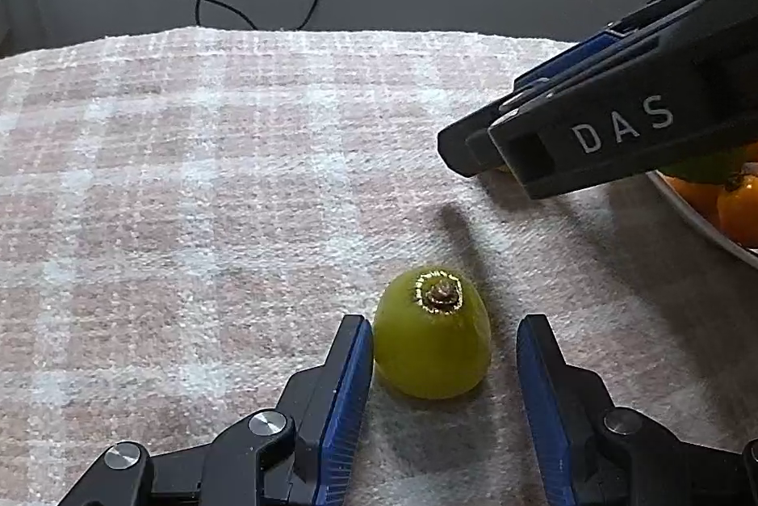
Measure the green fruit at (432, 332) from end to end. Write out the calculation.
Physical size ≈ 3.4 cm
Edge pixels: (432, 266), (432, 398)
Size in the image = 398 − 266 = 132 px
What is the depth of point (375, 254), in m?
0.156
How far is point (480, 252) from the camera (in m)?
0.166
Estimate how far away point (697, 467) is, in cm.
6.9
